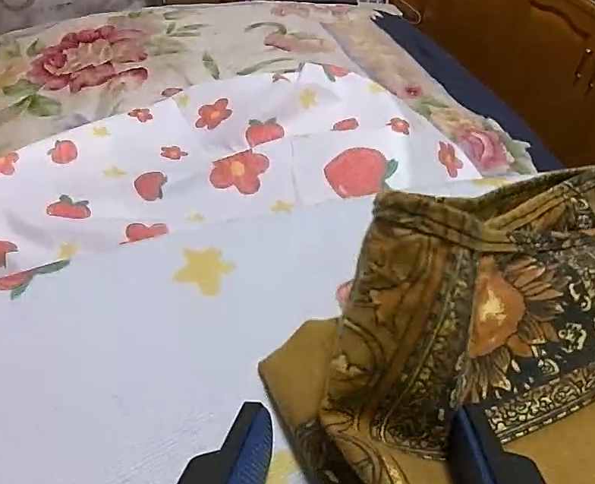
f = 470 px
Query: Roughly how far is the spot at pixel column 26, row 483 from the spot at pixel column 262, row 107 in the actual scene? Answer in a sentence.
Result: The distance is about 53.0 centimeters.
Query: What distance separates the spot at pixel column 146, row 372 from the camera? Answer in a sentence.
Result: Its depth is about 12.9 centimeters.
Query: the depth at the spot at pixel column 48, row 324? Tell me briefly.
Result: 13.4 centimeters or so.
Query: Under 5 centimeters from the camera, the spot at pixel column 209, row 382? (Y/N)
Result: N
